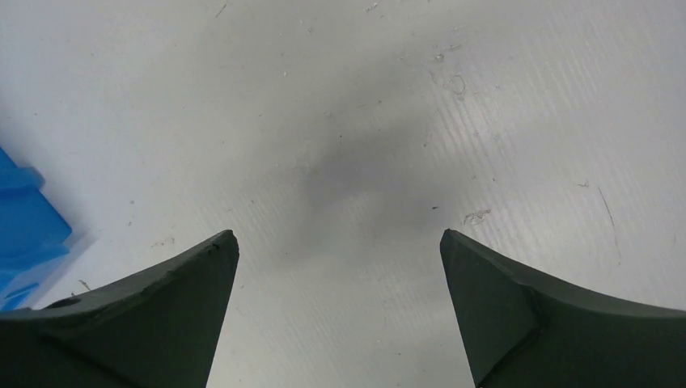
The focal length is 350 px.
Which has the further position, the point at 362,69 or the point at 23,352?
the point at 362,69

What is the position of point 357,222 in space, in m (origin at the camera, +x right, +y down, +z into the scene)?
(0.009, 0.016, 0.224)

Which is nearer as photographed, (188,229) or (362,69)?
(362,69)

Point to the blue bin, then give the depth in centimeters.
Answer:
[24, 234], 23.0 centimeters

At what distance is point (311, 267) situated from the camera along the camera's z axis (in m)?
0.235

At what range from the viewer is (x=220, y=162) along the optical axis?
0.232m

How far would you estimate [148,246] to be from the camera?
252 millimetres

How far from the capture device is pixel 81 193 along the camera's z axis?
252 mm

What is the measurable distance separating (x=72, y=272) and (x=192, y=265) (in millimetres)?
233

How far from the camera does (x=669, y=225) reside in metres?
0.197

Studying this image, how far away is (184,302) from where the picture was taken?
100 millimetres

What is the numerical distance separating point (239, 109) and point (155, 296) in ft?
0.529

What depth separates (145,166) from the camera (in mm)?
241

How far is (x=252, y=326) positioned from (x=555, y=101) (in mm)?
242

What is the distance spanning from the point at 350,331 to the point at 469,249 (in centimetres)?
14.7

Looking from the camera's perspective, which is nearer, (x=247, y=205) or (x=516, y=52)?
(x=516, y=52)

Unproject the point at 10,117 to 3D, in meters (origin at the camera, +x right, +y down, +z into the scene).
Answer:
(-0.240, -0.058, 0.250)

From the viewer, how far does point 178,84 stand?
0.741 ft
